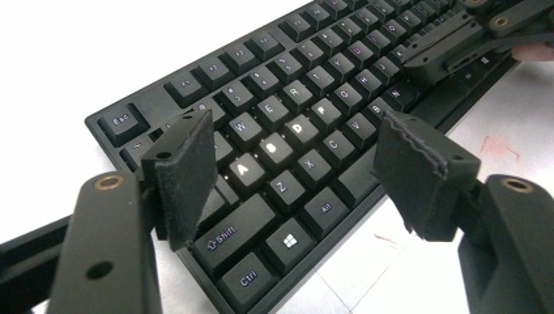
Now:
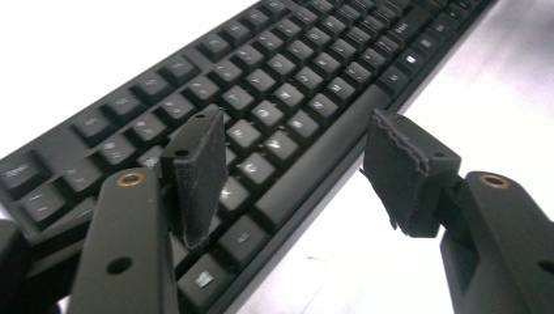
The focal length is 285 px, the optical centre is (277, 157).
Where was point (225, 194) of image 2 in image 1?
[308, 165]
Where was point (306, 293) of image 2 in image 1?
[374, 270]
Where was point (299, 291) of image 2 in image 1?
[368, 266]
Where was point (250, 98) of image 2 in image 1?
[332, 79]
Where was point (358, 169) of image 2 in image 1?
hidden
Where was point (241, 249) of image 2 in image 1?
[322, 218]
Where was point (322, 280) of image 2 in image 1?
[389, 259]
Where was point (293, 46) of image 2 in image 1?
[372, 35]
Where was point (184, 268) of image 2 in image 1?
[269, 229]
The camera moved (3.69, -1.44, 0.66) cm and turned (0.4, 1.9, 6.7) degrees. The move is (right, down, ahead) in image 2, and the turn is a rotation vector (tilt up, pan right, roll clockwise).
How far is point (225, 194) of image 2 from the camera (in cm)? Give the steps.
In image 1: (308, 165)
Lens distortion: small
Corrected for the turn = (308, 165) rotated by (-0.4, -1.9, -6.7) degrees = (299, 164)
Parallax in x = 299 - 225 = 74 px
Pixels from centre = 299 - 277 = 22 px
Depth = (focal length * move right - pixels from centre * move ahead) / parallax = (285 * 3.69 - 22 * 0.66) / 74 = (1051.65 - 14.52) / 74 = 1037.13 / 74 = 14.0 cm
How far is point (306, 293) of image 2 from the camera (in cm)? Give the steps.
In image 1: (374, 270)
Lens distortion: small
Corrected for the turn = (374, 270) rotated by (-0.4, -1.9, -6.7) degrees = (376, 260)
Parallax in x = 376 - 306 = 70 px
Pixels from centre = 376 - 277 = 99 px
Depth = (focal length * move right - pixels from centre * move ahead) / parallax = (285 * 3.69 - 99 * 0.66) / 70 = (1051.65 - 65.34) / 70 = 986.31 / 70 = 14.1 cm
